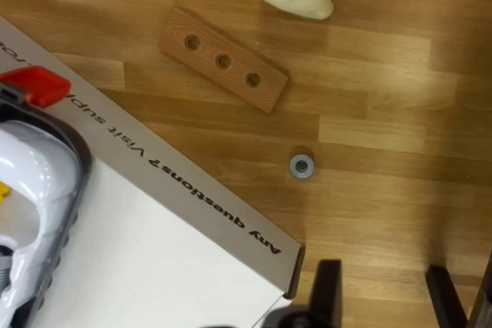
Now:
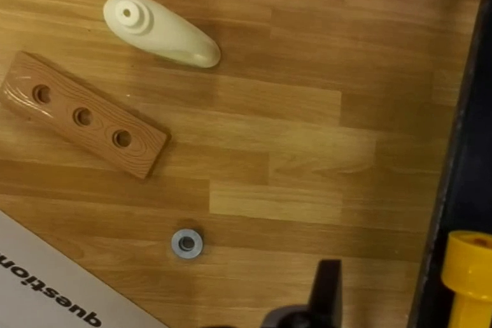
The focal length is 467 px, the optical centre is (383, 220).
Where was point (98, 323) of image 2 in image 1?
[242, 225]
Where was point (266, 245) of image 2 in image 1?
[362, 169]
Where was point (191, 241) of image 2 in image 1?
[305, 164]
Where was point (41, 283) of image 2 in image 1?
[201, 194]
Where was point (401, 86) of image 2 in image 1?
[481, 34]
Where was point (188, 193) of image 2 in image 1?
[302, 125]
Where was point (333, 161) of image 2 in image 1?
[420, 100]
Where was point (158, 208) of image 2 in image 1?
[279, 137]
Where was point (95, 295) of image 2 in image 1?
[234, 204]
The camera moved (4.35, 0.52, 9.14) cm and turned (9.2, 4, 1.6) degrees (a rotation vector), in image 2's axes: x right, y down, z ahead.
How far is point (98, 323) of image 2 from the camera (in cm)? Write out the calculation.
Same point in image 1: (242, 225)
Lens distortion: small
With the camera's turn undone = (242, 225) rotated by (-9.2, -4, -1.6) degrees = (204, 306)
Parallax in x = 204 - 98 = 106 px
Pixels from centre = 204 - 383 = -179 px
Depth = (focal length * move right - pixels from centre * move ahead) / parallax = (467 * 4.35 - (-179) * 9.14) / 106 = (2031.45 - (-1636.06)) / 106 = 3667.51 / 106 = 34.6 cm
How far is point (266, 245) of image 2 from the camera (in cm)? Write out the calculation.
Same point in image 1: (362, 169)
Lens distortion: small
With the camera's turn undone = (362, 169) rotated by (-9.2, -4, -1.6) degrees = (329, 245)
Parallax in x = 329 - 266 = 63 px
Pixels from centre = 329 - 383 = -54 px
Depth = (focal length * move right - pixels from centre * move ahead) / parallax = (467 * 4.35 - (-54) * 9.14) / 63 = (2031.45 - (-493.56)) / 63 = 2525.01 / 63 = 40.1 cm
